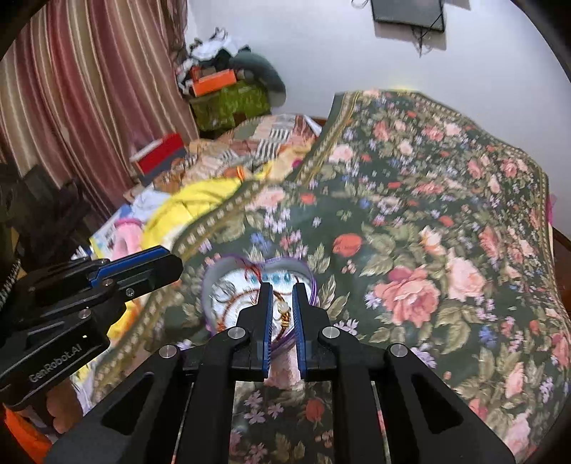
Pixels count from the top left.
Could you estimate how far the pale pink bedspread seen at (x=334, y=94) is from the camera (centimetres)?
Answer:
I don't see a pale pink bedspread.
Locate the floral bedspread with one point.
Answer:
(x=428, y=214)
